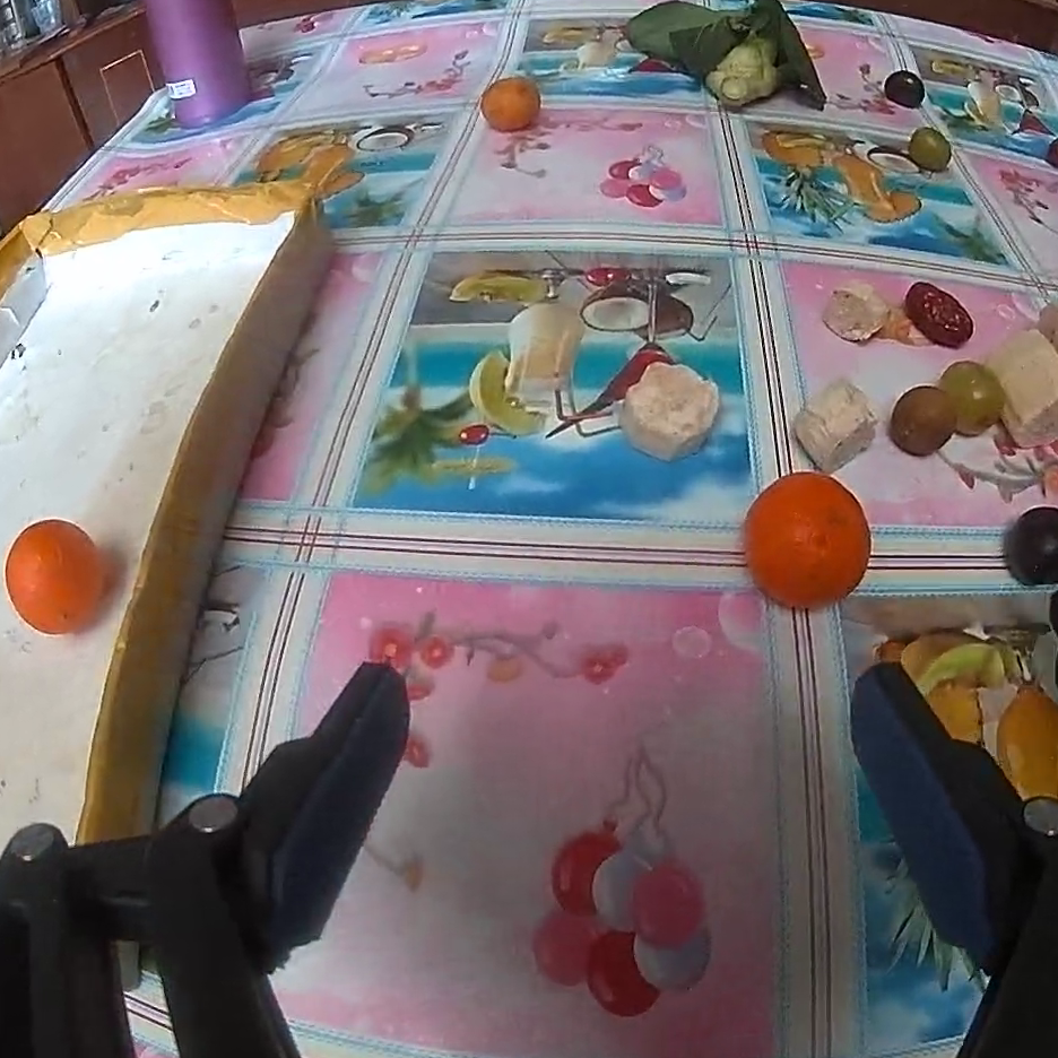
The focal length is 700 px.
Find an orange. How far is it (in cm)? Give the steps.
Position in the image: (807, 539)
Endpoints: (789, 473), (822, 607)
Apparent span = sqrt((822 - 789)^2 + (607 - 473)^2) = 138 px
Real span: about 3.6 cm
Depth = focal length * real span / apparent span = 700 * 3.6 / 138 = 18.3 cm
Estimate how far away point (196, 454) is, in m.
0.168
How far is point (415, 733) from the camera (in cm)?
16.1
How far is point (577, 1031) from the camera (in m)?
0.119
